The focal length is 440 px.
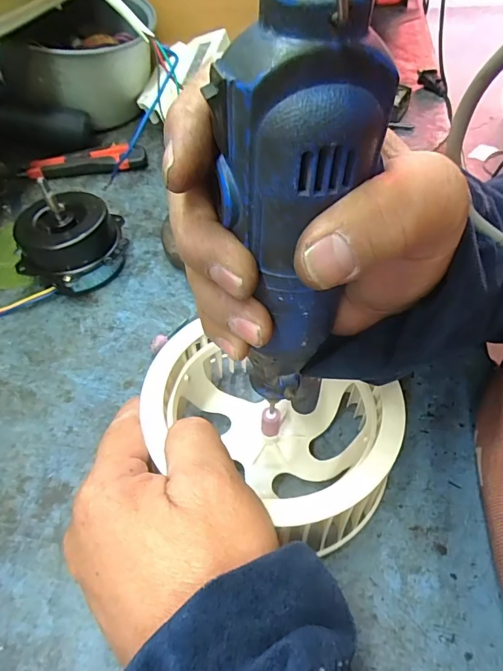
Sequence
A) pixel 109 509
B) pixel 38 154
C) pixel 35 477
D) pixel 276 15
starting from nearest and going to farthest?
pixel 276 15, pixel 109 509, pixel 35 477, pixel 38 154

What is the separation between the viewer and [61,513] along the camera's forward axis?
0.895 feet

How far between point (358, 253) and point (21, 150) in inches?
21.89

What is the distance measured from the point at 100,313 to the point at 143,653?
0.284 metres

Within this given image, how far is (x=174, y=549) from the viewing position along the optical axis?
0.163 metres

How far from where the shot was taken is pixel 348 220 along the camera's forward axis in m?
0.126

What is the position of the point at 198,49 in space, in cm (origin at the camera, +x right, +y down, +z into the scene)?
(-7.2, -39.0, 60.2)

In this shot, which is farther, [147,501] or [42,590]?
[42,590]

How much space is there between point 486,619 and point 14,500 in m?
0.277

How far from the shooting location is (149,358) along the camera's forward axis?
0.343 meters

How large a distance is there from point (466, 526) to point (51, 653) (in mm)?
232

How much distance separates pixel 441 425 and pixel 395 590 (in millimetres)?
106

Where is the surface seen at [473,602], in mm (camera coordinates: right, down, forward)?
(114, 136, 226)

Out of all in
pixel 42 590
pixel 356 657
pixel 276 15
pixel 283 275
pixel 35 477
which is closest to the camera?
pixel 276 15

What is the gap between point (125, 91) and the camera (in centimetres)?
57.6

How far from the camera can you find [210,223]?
144 mm

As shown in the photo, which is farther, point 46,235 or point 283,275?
point 46,235

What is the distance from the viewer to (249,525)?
0.570 feet

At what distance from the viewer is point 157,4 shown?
65.8 cm

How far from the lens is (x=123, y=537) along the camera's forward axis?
0.554ft

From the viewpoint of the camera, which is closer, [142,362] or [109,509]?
[109,509]

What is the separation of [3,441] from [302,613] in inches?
9.54

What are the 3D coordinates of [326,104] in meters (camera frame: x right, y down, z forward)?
(0.019, -0.059, 0.113)
